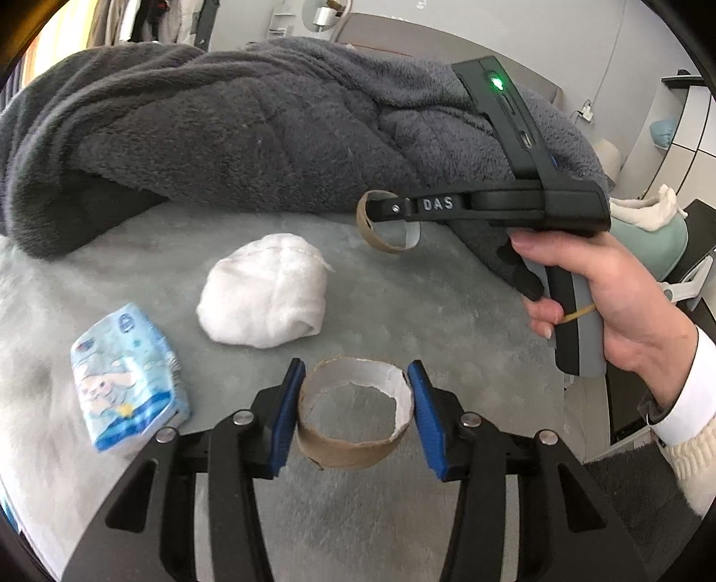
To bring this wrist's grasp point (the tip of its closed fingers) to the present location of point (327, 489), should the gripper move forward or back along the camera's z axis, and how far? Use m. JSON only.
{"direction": "back", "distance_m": 0.030}

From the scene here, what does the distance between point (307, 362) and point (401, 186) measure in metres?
0.202

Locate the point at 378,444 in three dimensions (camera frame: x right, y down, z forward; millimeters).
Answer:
(8, 53, 89)

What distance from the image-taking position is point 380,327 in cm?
18.1

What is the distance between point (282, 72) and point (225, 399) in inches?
12.04

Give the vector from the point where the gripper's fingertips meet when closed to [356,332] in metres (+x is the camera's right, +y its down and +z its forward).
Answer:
(0.000, -0.012, 0.042)

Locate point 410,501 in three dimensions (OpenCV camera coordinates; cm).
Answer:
(2.6, 9.8, 10.4)

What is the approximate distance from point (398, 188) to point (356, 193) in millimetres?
48

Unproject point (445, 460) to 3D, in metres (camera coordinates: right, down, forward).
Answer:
(0.024, 0.044, 0.062)

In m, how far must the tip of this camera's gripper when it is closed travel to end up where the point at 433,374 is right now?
0.061

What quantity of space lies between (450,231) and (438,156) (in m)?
0.094

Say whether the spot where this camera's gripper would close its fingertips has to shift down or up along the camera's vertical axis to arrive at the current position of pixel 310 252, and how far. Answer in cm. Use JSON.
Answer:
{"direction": "up", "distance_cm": 5.9}

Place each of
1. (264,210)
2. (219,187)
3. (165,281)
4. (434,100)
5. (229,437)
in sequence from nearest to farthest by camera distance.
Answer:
(229,437) < (165,281) < (219,187) < (264,210) < (434,100)

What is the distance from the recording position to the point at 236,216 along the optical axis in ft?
0.734

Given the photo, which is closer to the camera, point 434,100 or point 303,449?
point 303,449

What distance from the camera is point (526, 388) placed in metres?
0.174

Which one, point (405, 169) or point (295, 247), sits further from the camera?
point (405, 169)

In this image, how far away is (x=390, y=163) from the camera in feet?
0.831

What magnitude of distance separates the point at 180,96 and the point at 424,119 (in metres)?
0.271

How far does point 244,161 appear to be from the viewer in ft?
0.591

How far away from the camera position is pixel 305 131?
205 millimetres

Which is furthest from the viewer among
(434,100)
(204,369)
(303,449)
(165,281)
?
(434,100)

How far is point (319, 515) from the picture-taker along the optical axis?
90 mm

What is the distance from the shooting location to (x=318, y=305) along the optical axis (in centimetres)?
13.5

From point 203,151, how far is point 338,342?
16.5 cm

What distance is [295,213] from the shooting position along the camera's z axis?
246mm

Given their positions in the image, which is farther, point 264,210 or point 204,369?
point 264,210
